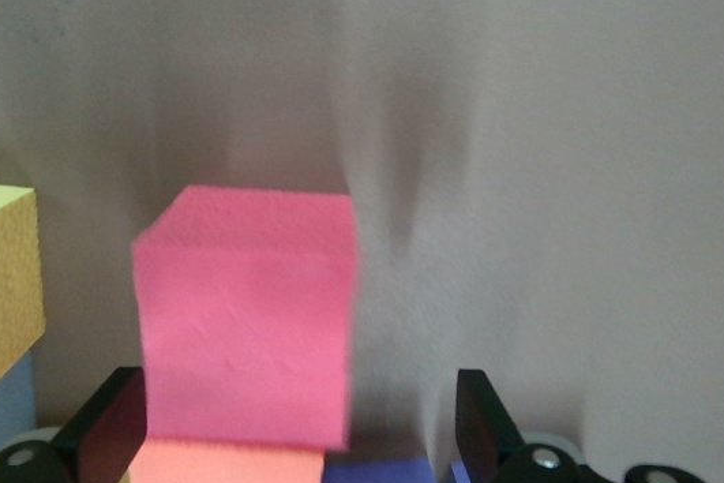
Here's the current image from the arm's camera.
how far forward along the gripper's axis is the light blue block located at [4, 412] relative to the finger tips 0.031 m
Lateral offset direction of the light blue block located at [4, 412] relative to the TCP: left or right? left
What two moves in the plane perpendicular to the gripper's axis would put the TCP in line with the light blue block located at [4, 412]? left by 0.114 m, down by 0.021 m
